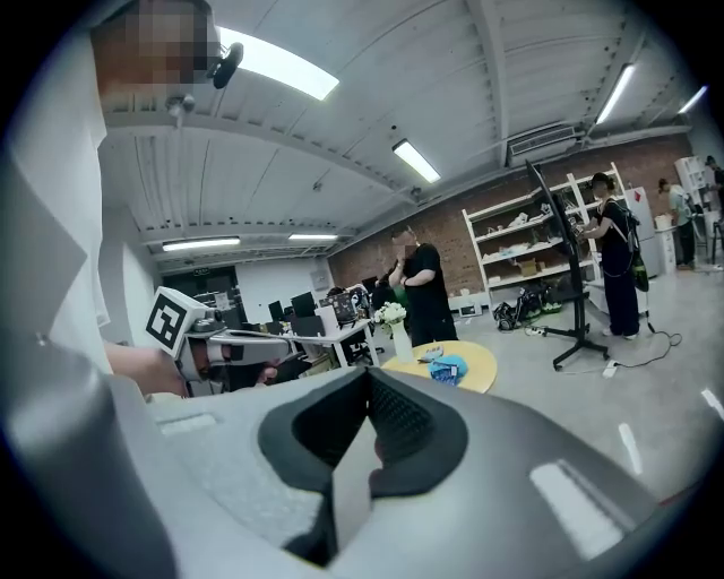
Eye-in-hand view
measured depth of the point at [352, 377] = 0.091 m.
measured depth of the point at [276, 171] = 1.788 m.
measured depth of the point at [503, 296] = 2.833 m.
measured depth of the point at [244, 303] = 3.938 m.
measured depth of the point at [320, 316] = 1.832 m.
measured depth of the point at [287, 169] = 1.828 m.
